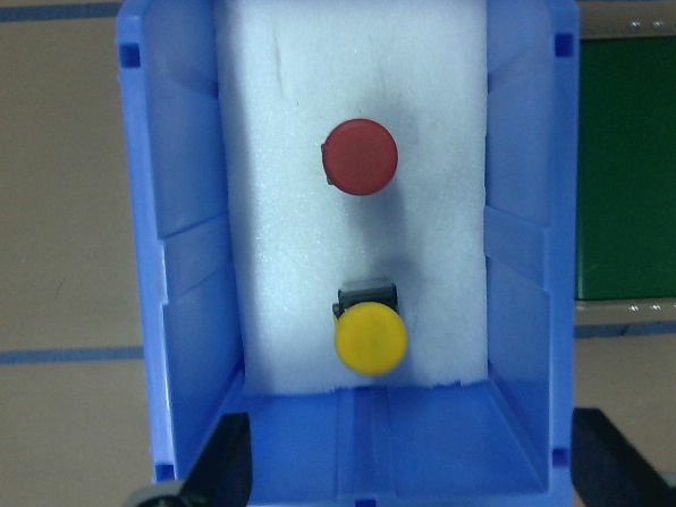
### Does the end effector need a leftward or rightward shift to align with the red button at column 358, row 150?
left

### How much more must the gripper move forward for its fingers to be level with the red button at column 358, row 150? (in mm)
111mm

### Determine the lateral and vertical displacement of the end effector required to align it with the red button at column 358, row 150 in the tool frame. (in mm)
left by 16mm and up by 89mm

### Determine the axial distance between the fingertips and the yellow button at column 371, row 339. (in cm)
13.2cm

